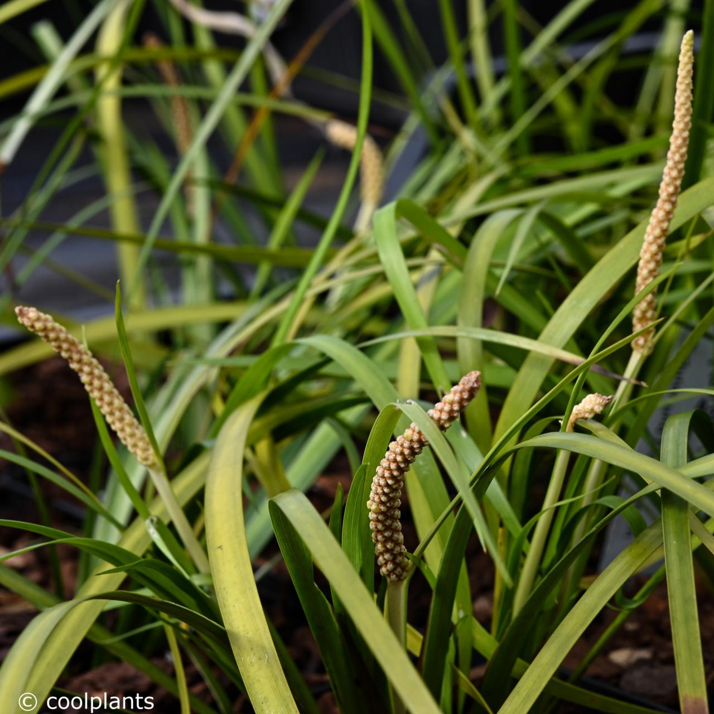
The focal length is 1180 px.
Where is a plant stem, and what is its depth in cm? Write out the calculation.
Pixel: (599, 468)
Edges: (563, 601), (636, 352)
Size in pixels = sqrt((636 - 563)^2 + (601 - 352)^2) = 259 px
Real size: about 5.2 cm
Depth = focal length * real size / size in pixels = 1180 * 5.2 / 259 = 23.7 cm
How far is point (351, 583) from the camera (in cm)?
17.7
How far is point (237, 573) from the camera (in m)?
0.214
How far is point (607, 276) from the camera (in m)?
0.250
